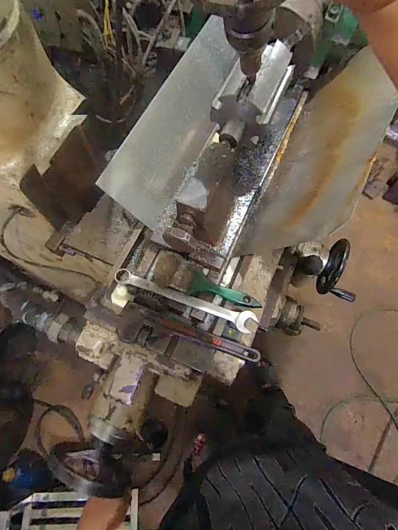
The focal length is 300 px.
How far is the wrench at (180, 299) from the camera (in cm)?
56.9
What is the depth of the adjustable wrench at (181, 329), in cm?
53.1
